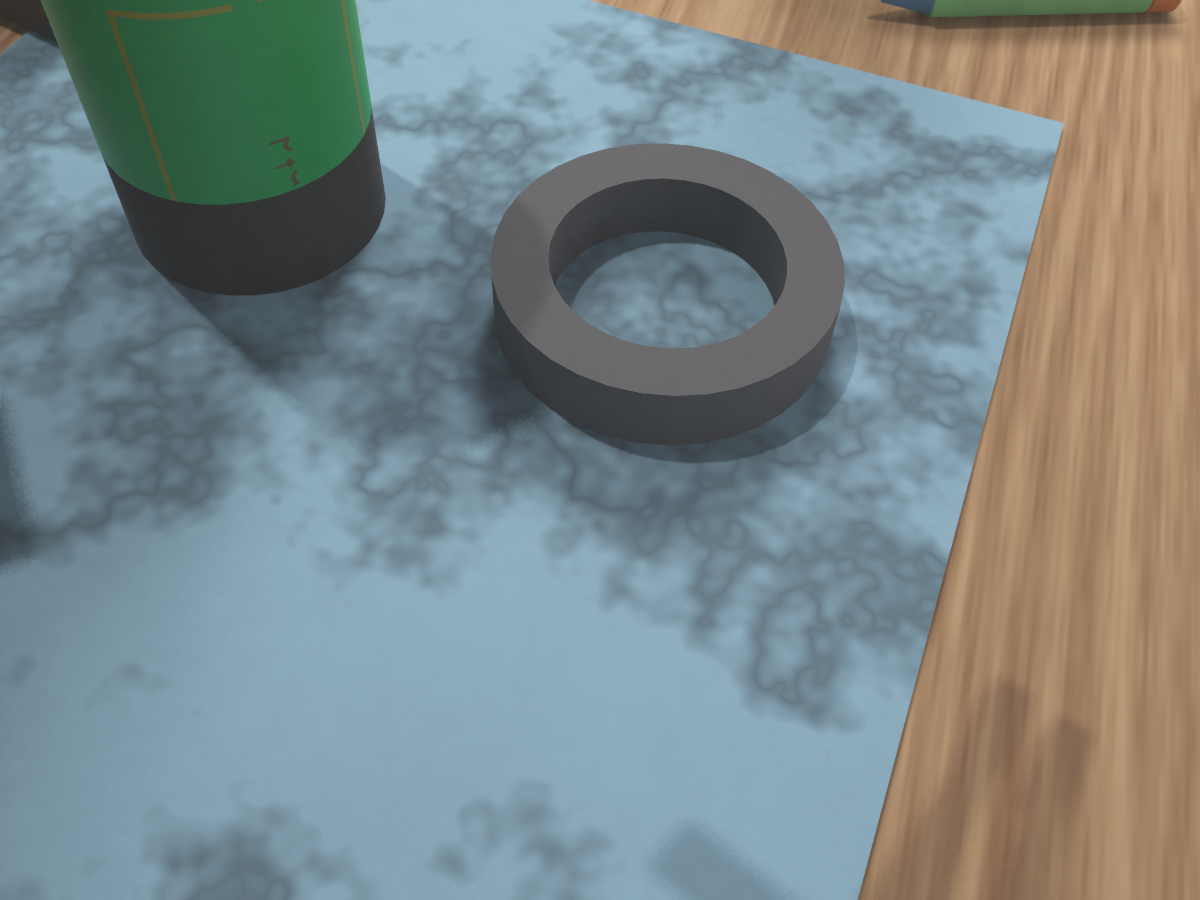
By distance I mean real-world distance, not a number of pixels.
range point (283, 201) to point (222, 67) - 51 mm
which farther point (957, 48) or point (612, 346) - Point (957, 48)
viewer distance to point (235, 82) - 330 mm
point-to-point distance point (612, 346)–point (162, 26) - 150 mm
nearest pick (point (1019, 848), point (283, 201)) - Point (1019, 848)
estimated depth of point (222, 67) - 325 mm
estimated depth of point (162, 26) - 312 mm
